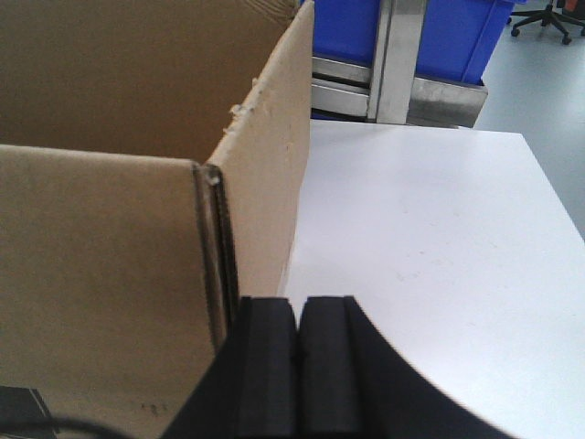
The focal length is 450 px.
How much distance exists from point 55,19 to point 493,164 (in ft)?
1.727

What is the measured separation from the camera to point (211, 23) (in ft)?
1.149

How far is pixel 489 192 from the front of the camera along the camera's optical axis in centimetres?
55.8

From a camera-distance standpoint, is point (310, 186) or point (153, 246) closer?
point (153, 246)

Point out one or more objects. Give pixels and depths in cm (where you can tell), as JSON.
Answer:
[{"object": "office chair", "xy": [548, 14]}, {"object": "box", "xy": [119, 230], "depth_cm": 12.5}, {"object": "table", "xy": [440, 230], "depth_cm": 50.1}]

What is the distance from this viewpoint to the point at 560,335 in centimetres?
39.1

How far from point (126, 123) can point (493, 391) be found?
1.245ft

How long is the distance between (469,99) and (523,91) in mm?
2102

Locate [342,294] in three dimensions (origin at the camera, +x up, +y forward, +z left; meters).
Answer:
(-0.086, 0.431, -0.048)

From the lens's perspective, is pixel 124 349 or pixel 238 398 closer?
pixel 238 398

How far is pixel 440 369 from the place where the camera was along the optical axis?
0.368 m

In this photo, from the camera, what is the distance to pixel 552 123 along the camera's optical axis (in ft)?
7.230

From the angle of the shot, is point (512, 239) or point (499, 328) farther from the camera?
point (512, 239)

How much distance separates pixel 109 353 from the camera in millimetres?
158

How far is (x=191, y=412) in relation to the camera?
70 millimetres

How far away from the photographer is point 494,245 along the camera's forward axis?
1.579ft

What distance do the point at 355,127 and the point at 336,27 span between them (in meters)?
0.151

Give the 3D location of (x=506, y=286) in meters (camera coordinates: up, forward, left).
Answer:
(-0.079, 0.435, -0.205)
